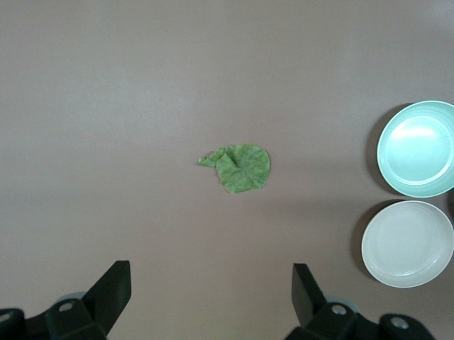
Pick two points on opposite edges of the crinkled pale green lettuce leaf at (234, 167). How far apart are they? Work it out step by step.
Real size ≈ 10.3 cm
Edge pixels: (230, 145), (240, 191)
Size in pixels = √((240 − 230)² + (191 − 145)²) = 47 px
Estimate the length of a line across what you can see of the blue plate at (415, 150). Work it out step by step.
Real size ≈ 19.4 cm
Edge pixels: (415, 103), (415, 197)
Size in pixels = 197 − 103 = 94 px
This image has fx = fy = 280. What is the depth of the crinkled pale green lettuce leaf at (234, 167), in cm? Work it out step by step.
Distance from the camera = focal length × real size ÷ size in pixels = 280 × 10.3 ÷ 47 = 61.4 cm
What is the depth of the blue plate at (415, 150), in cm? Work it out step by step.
Distance from the camera = focal length × real size ÷ size in pixels = 280 × 19.4 ÷ 94 = 57.8 cm
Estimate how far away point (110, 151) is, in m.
0.595
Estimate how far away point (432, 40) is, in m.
0.551
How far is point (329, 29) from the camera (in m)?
0.551
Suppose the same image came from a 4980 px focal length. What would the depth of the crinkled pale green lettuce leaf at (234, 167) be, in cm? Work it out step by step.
Distance from the camera = focal length × real size ÷ size in pixels = 4980 × 10.3 ÷ 47 = 1091.4 cm
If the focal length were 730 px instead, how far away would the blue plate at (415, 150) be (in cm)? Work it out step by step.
Distance from the camera = focal length × real size ÷ size in pixels = 730 × 19.4 ÷ 94 = 150.7 cm
